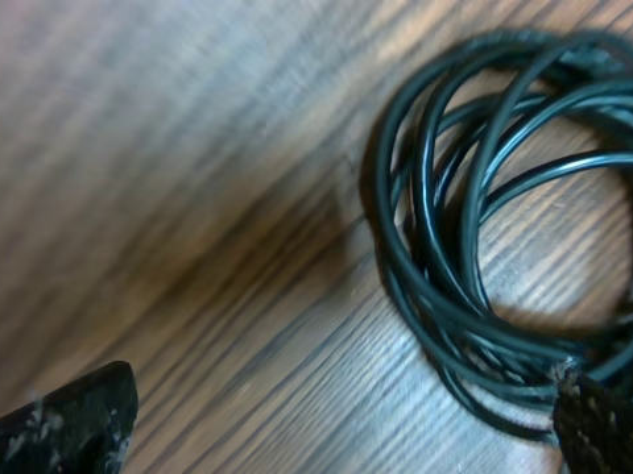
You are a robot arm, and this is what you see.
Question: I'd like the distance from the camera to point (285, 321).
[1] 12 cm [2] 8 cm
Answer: 1

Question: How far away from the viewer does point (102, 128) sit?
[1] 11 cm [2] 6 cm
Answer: 1

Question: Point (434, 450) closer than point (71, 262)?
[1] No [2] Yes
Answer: 1

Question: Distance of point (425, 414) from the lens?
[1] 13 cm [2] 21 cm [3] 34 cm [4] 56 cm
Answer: 1

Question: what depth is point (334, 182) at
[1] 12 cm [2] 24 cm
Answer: 1

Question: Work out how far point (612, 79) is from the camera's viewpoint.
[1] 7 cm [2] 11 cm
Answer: 2

